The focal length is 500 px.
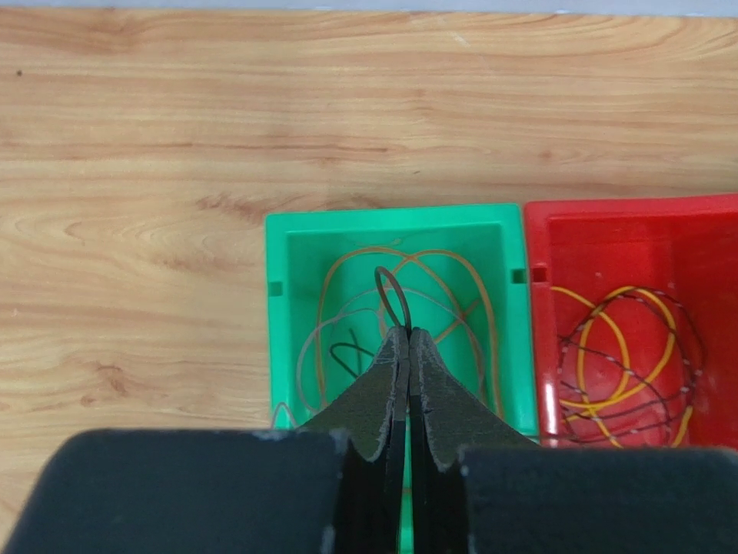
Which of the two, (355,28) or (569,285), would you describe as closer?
(569,285)

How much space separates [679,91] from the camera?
0.31 meters

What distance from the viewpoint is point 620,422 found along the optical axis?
286mm

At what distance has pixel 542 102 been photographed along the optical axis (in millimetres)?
314

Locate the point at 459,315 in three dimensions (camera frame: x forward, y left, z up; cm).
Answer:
(29.9, -5.5, -2.3)

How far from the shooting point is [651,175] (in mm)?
304

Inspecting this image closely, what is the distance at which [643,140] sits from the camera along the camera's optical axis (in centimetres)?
30.7

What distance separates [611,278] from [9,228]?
37.6 cm

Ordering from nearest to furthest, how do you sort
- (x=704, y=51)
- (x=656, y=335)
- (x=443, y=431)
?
(x=443, y=431), (x=656, y=335), (x=704, y=51)

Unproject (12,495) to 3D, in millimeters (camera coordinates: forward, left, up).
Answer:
(312, 211, -130)

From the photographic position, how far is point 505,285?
228 millimetres

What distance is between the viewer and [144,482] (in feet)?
0.10

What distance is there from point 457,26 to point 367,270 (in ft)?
0.56

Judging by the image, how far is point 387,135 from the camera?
319 mm

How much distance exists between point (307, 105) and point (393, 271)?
12.2cm

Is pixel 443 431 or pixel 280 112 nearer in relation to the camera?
pixel 443 431

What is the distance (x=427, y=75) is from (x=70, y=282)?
259mm

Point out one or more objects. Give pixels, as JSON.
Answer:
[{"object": "dark thin cable", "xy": [393, 298]}]
